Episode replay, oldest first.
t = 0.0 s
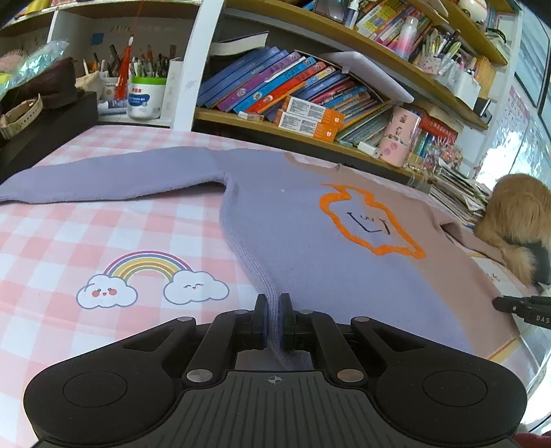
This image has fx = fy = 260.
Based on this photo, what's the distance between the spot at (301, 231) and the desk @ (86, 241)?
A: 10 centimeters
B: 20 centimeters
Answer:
B
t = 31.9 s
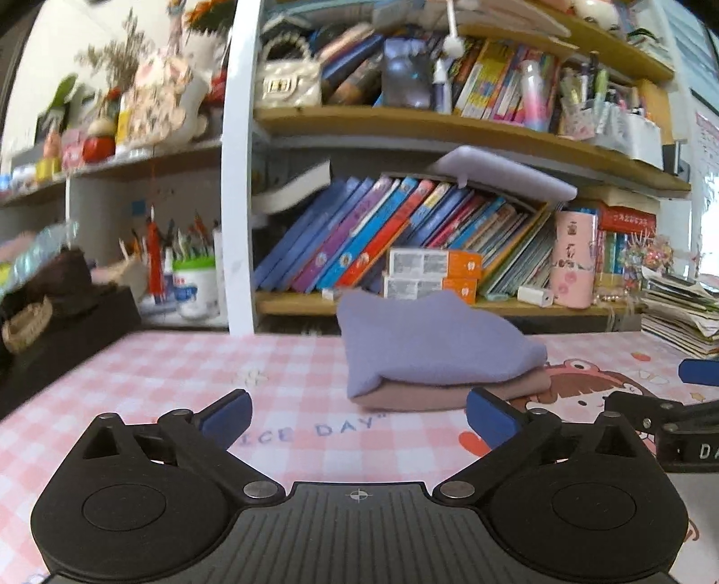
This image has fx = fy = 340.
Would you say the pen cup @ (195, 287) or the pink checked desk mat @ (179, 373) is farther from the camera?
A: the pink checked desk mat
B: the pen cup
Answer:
B
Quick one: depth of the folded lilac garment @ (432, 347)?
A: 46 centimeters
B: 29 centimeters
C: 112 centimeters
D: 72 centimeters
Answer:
B
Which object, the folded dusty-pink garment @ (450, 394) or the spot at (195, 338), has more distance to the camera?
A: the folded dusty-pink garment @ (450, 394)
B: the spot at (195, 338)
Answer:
B
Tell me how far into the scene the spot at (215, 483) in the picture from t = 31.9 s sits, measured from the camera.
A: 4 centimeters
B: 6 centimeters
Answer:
B
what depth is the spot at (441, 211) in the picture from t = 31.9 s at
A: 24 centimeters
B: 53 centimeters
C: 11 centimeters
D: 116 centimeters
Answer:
B
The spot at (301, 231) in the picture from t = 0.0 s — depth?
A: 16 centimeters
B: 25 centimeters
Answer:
B
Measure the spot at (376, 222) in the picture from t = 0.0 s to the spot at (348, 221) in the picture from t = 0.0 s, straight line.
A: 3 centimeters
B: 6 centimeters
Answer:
B
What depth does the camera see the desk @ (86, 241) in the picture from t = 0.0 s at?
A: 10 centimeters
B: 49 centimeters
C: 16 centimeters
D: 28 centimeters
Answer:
C
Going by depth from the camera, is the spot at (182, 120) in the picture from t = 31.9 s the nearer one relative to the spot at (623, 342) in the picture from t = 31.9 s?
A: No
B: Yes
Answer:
B
